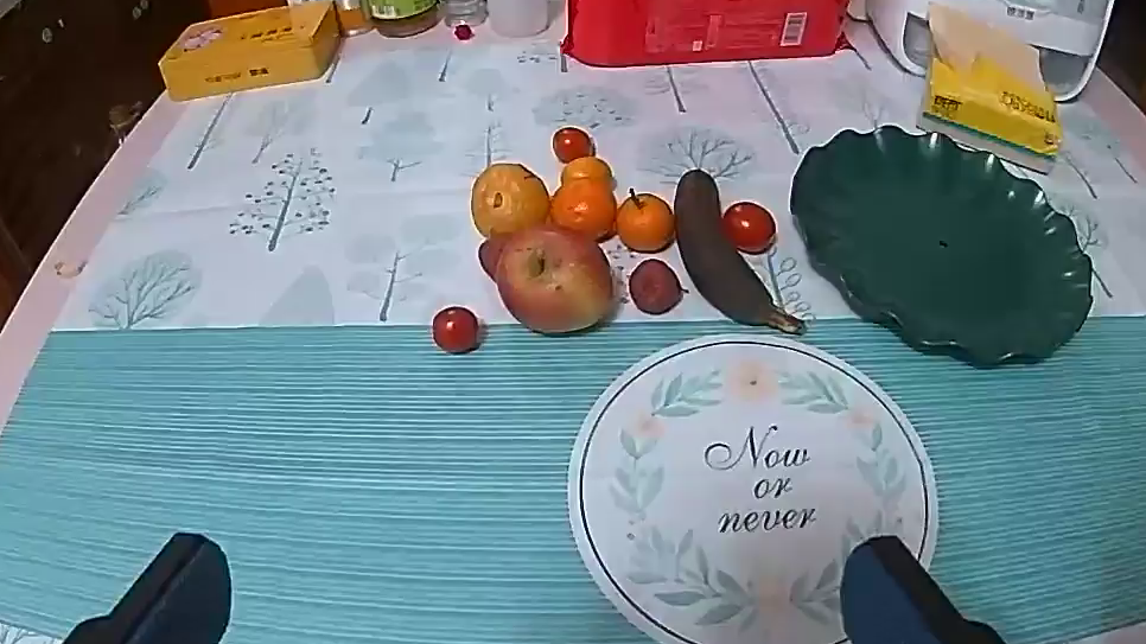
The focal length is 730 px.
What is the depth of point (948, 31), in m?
0.544
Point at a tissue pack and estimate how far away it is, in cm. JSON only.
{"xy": [989, 102], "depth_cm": 52.3}
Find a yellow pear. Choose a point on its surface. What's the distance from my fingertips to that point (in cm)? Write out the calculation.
Where the fingertips would meet: at (526, 526), depth ≈ 13.1 cm
Yellow pear: at (509, 199), depth ≈ 47.0 cm
Forward = object depth - fingertip depth = 47.0 - 13.1 = 33.9 cm
Right of the fingertips ≈ -1.1 cm
Down from the fingertips ≈ -12.4 cm
Straight-line distance = √(forward² + right² + down²) = √(33.9² + (-1.1)² + (-12.4)²) = 36.1 cm
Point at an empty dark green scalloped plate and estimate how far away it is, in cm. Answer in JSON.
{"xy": [942, 241], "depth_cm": 47.3}
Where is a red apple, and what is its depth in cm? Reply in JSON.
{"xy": [556, 280], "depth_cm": 40.9}
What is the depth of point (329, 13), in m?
0.704
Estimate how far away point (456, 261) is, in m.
0.496
